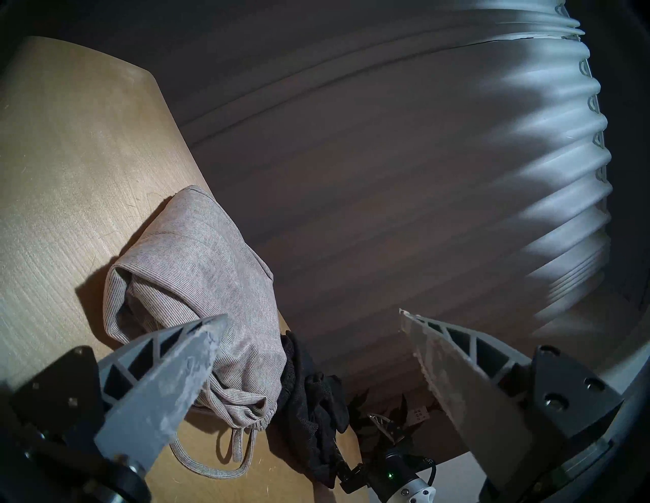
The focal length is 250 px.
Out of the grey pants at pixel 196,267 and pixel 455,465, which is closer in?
the grey pants at pixel 196,267

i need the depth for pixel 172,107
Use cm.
81.0 cm

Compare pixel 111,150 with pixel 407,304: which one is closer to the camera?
pixel 111,150

